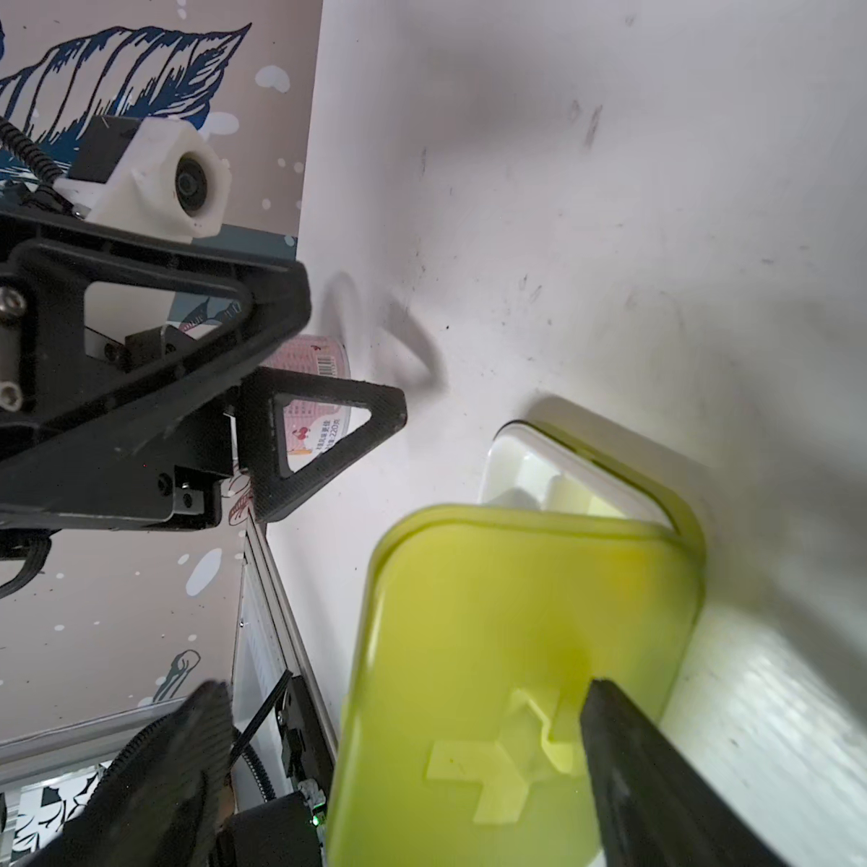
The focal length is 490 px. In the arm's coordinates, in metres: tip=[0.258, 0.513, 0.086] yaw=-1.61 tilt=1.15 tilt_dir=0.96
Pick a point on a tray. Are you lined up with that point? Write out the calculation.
Tray: at (531, 468)
Where the gripper would land, going straight down: (436, 698)
Error right in the image: about -0.031 m (measured parallel to the ground, though from here the point appears right of the landing spot)
Error up in the image: about 0.042 m
Image right, in the arm's axes = (cos(yaw), sin(yaw)) = (cos(-1.61), sin(-1.61)) = (-0.039, -0.999)
Image up, in the arm's axes = (-sin(yaw), cos(yaw)) = (0.999, -0.039)
Move = error right * image right + error up * image up = -0.031 * (-0.039, -0.999) + 0.042 * (0.999, -0.039) = (0.043, 0.029) m
New position = tip + move = (0.258, 0.513) + (0.043, 0.029) = (0.301, 0.542) m
Distance to move = sqrt(0.043^2 + 0.029^2) = 0.052 m
Lined up (within 0.02 m)? 0.052 >= 0.02, so no
